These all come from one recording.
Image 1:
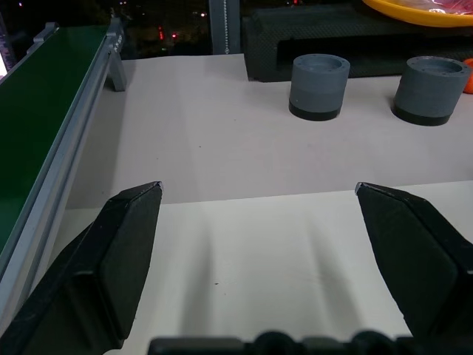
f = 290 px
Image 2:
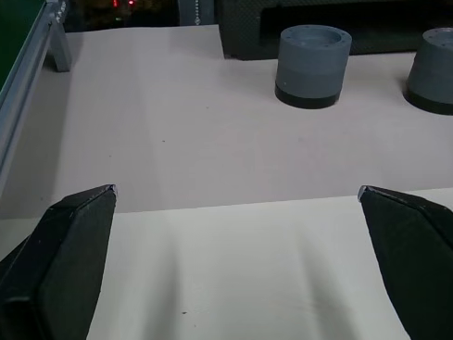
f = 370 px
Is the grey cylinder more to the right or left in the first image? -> right
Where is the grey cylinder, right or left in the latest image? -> right
